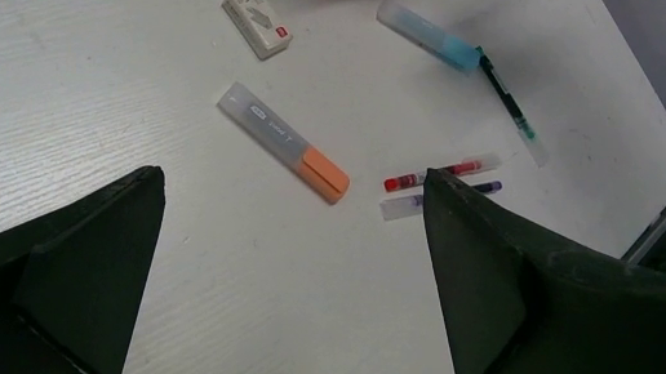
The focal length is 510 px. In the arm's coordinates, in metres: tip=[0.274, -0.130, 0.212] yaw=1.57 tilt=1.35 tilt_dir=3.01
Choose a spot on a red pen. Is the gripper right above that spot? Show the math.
Red pen: at (483, 163)
Where the gripper would land: (141, 269)
Error right in the picture ~ 0.306 m
Error up in the picture ~ 0.122 m
Picture right, in the arm's axes = (cos(yaw), sin(yaw)) = (cos(1.57), sin(1.57)) = (0.001, 1.000)
Picture up, in the arm's axes = (-sin(yaw), cos(yaw)) = (-1.000, 0.001)
Move = error right * picture right + error up * picture up = 0.306 * (0.001, 1.000) + 0.122 * (-1.000, 0.001) = (-0.122, 0.306) m
Goal = tip + move = (0.274, -0.130) + (-0.122, 0.306) = (0.152, 0.176) m
Distance to move = sqrt((-0.122)**2 + 0.306**2) = 0.329 m
Lined up (within 0.02 m)? 0.329 >= 0.02, so no
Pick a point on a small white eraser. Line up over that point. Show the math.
Small white eraser: at (248, 8)
Where the gripper would land: (141, 269)
Error right in the picture ~ 0.050 m
Error up in the picture ~ 0.198 m
Picture right, in the arm's axes = (cos(yaw), sin(yaw)) = (cos(1.57), sin(1.57)) = (0.001, 1.000)
Picture up, in the arm's axes = (-sin(yaw), cos(yaw)) = (-1.000, 0.001)
Move = error right * picture right + error up * picture up = 0.050 * (0.001, 1.000) + 0.198 * (-1.000, 0.001) = (-0.198, 0.050) m
Goal = tip + move = (0.274, -0.130) + (-0.198, 0.050) = (0.076, -0.080) m
Distance to move = sqrt((-0.198)**2 + 0.050**2) = 0.204 m
Lined up before moving (within 0.02 m)? 0.204 >= 0.02, so no
